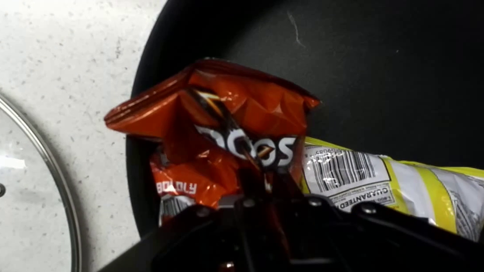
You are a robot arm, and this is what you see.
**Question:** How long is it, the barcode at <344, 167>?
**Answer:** Around 1.2in.

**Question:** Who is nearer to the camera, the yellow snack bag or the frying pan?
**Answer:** The yellow snack bag.

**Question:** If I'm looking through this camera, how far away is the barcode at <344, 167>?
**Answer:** Around 7.1in.

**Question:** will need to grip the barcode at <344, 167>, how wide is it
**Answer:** Around 0.8in.

